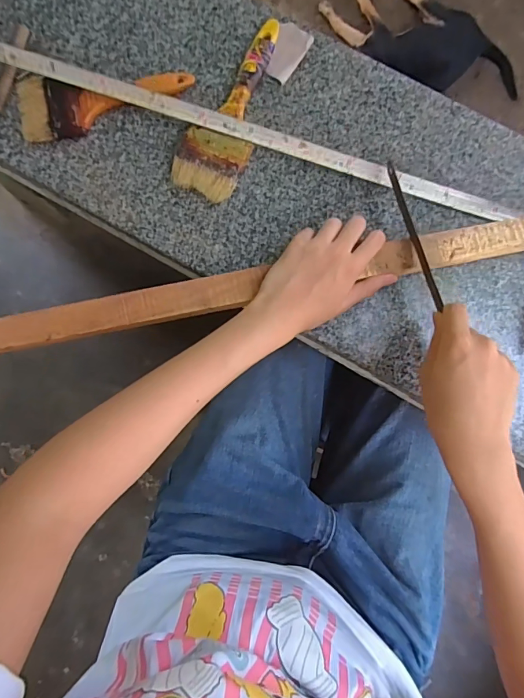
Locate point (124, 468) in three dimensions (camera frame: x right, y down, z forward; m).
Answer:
(-0.101, 0.088, 0.308)

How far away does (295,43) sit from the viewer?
0.454 metres

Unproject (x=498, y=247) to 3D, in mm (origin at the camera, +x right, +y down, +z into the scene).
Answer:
(230, -99, 409)

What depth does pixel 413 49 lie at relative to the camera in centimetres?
144.1

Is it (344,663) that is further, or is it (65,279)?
(65,279)

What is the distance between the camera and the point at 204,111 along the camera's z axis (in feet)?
1.423

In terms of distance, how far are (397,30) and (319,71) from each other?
51.79 inches

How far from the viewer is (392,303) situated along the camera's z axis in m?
0.435

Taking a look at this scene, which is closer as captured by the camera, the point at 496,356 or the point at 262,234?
the point at 496,356

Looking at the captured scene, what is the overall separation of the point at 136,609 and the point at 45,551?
0.213 m

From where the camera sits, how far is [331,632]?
1.262 ft

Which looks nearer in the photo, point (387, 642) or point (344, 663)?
point (344, 663)

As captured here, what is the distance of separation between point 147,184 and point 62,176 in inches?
3.64

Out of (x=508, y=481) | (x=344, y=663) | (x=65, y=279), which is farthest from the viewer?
(x=65, y=279)

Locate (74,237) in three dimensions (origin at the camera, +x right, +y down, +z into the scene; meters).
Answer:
(-0.484, -0.287, 1.081)

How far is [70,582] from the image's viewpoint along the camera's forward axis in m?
0.960

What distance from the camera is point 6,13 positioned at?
1.556 ft

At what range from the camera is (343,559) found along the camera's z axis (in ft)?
1.449

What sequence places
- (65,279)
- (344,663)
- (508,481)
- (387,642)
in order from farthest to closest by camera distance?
(65,279), (387,642), (344,663), (508,481)

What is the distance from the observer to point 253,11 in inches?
18.34

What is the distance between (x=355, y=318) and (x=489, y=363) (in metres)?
0.142

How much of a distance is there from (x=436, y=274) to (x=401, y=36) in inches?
56.44

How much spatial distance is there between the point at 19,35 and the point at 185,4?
7.40 inches
